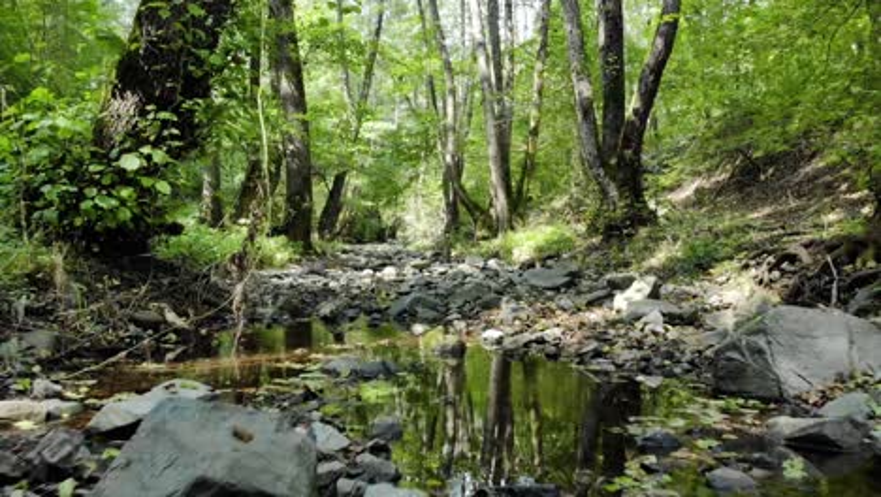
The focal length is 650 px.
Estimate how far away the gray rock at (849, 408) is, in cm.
321.5
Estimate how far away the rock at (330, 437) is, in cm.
284.8
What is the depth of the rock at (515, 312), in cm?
653.1
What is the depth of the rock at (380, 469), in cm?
257.8
